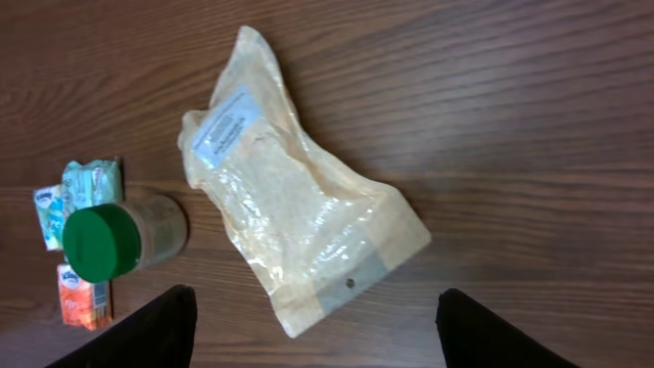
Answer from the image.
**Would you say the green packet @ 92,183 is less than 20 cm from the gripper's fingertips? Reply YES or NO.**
NO

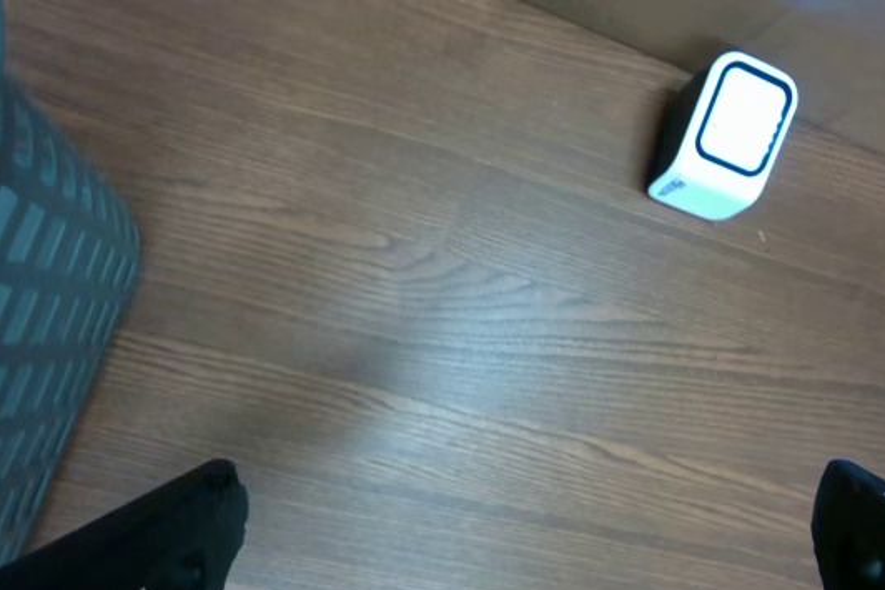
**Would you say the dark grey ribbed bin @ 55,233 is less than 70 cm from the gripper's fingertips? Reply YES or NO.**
YES

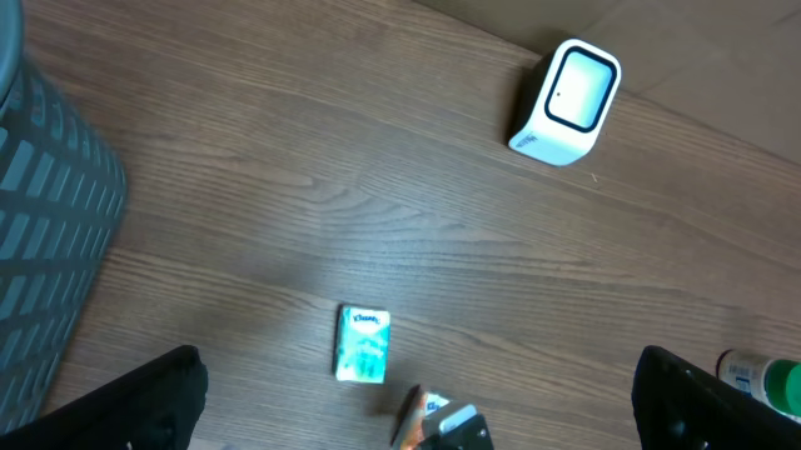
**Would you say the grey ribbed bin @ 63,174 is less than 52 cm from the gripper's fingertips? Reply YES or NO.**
YES

